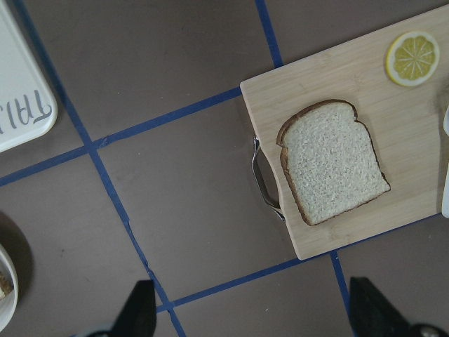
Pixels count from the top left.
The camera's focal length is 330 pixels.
- How wide does the bread seen at (334,175) measure in m?
- I'd say 0.102 m.
- What is the depth value of the bread seen at (334,175) in m?
- It's about 0.377 m away.
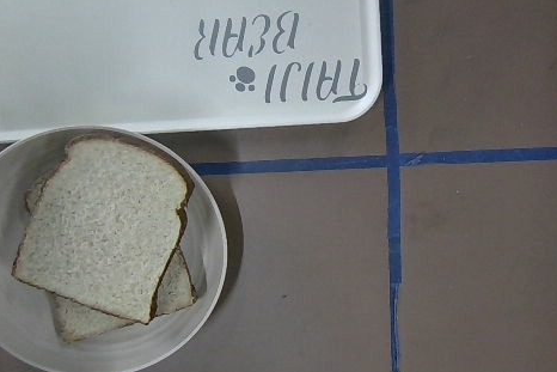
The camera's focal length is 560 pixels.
- What is the depth value of the bread seen at (106,225) in m?
- It's about 0.420 m away.
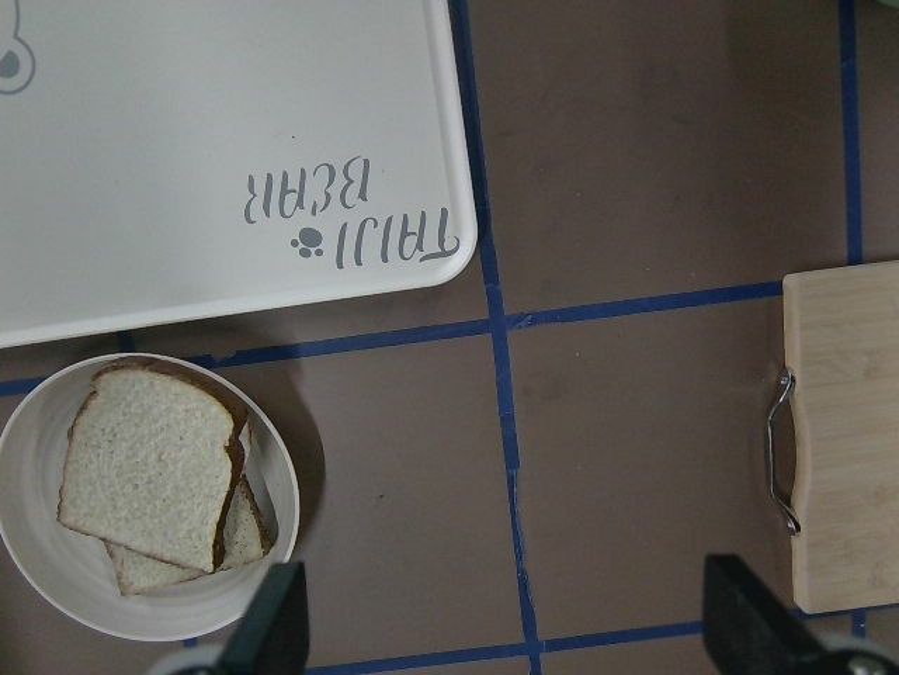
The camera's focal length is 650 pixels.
- What is the depth value of the plate seen at (63,563) in m?
- It's about 0.436 m away.
